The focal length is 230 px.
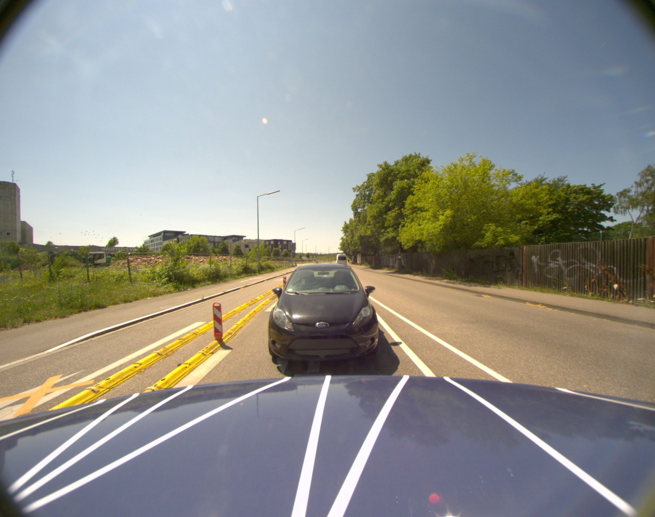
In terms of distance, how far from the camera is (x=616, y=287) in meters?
7.33

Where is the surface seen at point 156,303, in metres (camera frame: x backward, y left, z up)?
(-9.04, 6.77, -1.65)

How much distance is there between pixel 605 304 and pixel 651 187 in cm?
6799

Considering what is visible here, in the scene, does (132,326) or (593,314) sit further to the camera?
(593,314)

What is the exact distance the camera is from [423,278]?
17.9 meters

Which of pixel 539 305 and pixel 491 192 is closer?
pixel 539 305

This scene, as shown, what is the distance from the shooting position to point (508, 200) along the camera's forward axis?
14343mm

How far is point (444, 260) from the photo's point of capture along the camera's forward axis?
17448mm

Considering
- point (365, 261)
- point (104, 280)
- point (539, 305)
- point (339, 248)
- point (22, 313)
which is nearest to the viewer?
point (22, 313)

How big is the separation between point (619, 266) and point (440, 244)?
25.6ft

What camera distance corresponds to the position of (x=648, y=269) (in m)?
6.91

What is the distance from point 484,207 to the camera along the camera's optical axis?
1366 cm

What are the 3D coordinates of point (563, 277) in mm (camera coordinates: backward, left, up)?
(-9268, -9445, -669)

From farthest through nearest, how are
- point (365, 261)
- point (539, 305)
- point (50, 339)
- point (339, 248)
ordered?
1. point (339, 248)
2. point (365, 261)
3. point (539, 305)
4. point (50, 339)

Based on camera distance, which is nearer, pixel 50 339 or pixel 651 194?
pixel 50 339

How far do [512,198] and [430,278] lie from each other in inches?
291

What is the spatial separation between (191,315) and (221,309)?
0.96m

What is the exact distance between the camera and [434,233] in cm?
1334

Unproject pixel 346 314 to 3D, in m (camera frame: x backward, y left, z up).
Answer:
(-3.41, -0.26, -0.80)

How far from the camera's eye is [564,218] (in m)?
45.3

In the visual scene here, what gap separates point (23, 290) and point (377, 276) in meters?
22.7

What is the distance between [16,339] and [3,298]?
24.3 feet

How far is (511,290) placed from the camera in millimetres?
11055
